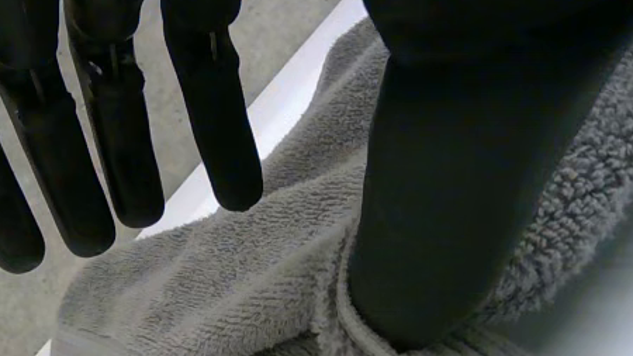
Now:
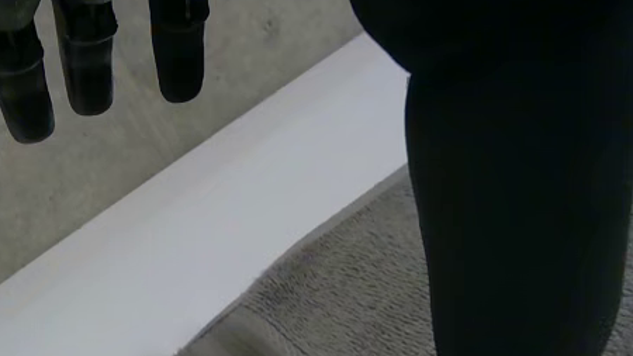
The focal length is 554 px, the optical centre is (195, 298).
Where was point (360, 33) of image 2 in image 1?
[309, 36]
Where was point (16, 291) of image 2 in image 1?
out of view
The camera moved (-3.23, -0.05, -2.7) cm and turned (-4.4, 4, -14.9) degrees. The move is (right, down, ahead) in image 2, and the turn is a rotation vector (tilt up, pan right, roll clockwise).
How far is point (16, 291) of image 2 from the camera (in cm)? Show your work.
Same point in image 1: out of view, so can't triangulate
Depth by eye: about 60.3 cm
